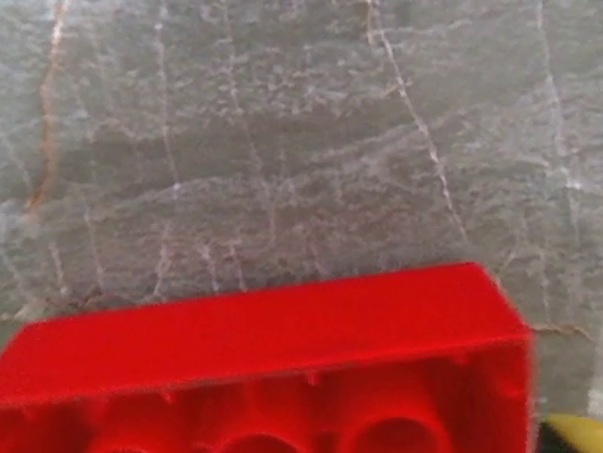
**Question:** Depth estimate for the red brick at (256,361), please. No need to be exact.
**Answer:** about 7 centimetres

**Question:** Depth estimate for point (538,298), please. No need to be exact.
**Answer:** about 9 centimetres

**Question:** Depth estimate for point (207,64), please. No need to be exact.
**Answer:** about 7 centimetres

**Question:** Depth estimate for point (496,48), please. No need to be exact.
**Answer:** about 7 centimetres

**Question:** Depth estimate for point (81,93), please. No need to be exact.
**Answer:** about 7 centimetres

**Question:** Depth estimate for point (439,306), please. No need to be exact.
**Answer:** about 7 centimetres

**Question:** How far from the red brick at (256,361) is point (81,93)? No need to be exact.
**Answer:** about 4 centimetres

